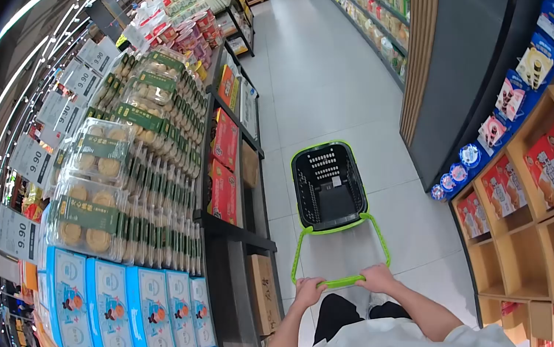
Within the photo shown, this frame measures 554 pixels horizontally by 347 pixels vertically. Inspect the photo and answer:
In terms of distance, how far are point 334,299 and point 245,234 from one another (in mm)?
653

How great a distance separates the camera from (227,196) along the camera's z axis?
128.9 centimetres

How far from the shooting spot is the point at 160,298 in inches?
20.31

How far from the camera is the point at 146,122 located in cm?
72.8

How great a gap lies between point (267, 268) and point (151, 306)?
3.274 feet

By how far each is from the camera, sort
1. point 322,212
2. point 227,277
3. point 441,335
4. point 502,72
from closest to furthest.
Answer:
point 441,335
point 502,72
point 227,277
point 322,212

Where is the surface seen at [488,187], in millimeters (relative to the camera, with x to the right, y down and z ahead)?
(1106, 51, 802)

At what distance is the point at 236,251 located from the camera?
3.893 ft

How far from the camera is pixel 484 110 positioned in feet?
1.727

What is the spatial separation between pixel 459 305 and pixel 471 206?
772mm

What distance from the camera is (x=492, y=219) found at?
77.1 cm

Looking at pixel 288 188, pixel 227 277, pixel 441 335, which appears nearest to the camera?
pixel 441 335

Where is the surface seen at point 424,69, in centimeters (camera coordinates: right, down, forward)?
(72.7, -55.7, 88.8)

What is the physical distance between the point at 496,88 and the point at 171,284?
1219 millimetres

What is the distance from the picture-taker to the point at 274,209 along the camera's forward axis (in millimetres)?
1894

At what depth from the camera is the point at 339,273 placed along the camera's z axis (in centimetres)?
146.1

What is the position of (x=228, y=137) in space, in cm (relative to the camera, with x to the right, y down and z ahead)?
(-32.9, -23.9, 149.4)

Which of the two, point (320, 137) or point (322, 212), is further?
point (320, 137)

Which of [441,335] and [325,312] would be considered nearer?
[441,335]

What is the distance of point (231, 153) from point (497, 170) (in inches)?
62.08

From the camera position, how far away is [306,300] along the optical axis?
56.7 cm

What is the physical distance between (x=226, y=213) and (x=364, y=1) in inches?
109.79
